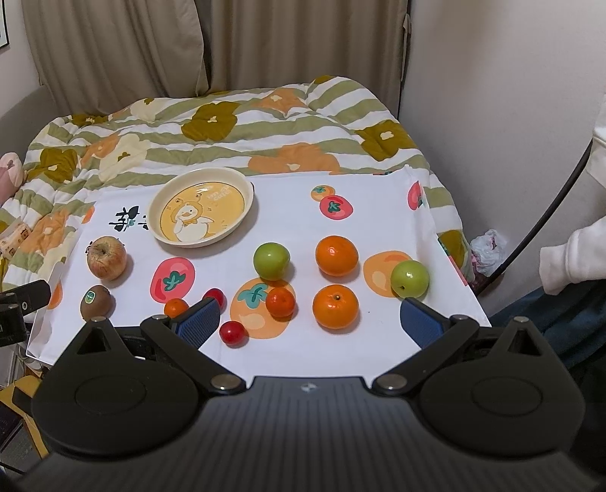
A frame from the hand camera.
Point [273, 50] has a depth from the camera of 121.3 cm.
Going straight from point [388, 63] to point [391, 241] covers 125.5 cm.
The camera is separated from point [475, 196] by 88.6 cm.
For point [391, 241] versus point [211, 52], closer to the camera is point [391, 241].
The distance of point [273, 50] from point [475, 196] is about 115.6 cm.
